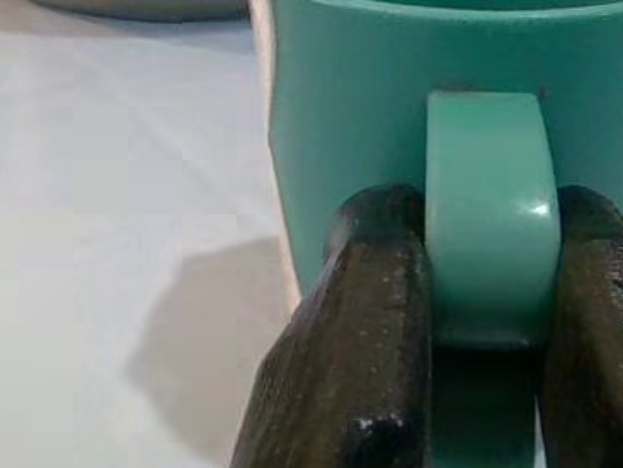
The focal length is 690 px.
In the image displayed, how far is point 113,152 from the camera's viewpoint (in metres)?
0.24

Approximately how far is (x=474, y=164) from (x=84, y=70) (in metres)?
0.25

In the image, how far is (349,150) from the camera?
0.351 feet

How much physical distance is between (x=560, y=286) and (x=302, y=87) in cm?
5.7

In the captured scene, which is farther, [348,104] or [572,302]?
[348,104]

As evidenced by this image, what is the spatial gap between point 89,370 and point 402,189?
0.10m

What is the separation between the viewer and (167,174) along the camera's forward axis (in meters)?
0.23

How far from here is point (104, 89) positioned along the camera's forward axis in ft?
0.92

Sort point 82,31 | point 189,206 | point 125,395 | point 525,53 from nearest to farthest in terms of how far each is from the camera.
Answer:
point 525,53 → point 125,395 → point 189,206 → point 82,31

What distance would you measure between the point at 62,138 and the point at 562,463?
0.705 ft

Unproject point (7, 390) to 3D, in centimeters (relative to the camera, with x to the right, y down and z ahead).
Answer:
(-6.2, 3.2, 15.5)

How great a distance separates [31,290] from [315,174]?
0.315ft

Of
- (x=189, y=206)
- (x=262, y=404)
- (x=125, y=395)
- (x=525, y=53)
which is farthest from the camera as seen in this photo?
(x=189, y=206)

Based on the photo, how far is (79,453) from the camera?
143mm

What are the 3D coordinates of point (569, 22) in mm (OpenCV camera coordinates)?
(34, -28, 85)

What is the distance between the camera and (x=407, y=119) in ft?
0.32

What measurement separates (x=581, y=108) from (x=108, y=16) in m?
0.31

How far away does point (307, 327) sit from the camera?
0.218ft

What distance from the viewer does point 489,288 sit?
0.235ft

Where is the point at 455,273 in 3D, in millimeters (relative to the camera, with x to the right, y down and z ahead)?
(15, 4, 72)

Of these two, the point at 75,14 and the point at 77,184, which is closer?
the point at 77,184

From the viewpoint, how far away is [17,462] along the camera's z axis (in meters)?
0.14

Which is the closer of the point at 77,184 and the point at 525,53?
the point at 525,53
